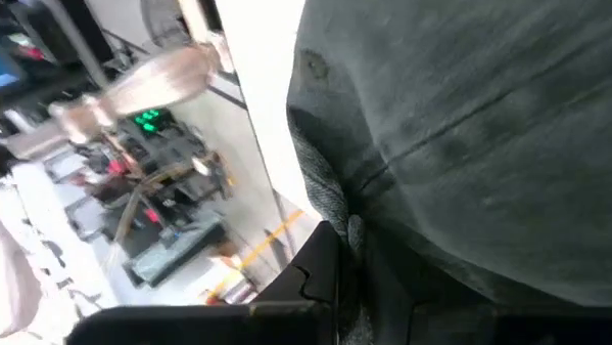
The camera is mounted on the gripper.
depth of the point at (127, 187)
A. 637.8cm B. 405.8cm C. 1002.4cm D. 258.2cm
B
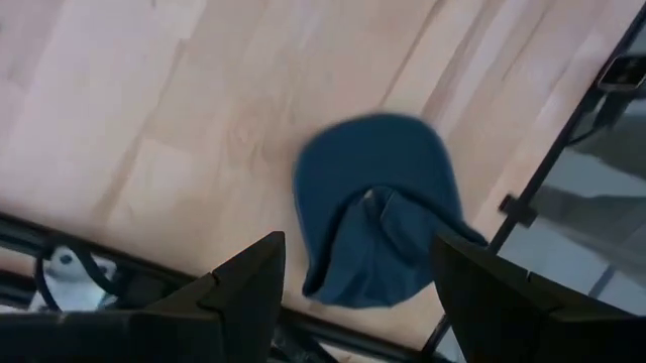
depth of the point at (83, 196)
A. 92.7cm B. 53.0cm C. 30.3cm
C
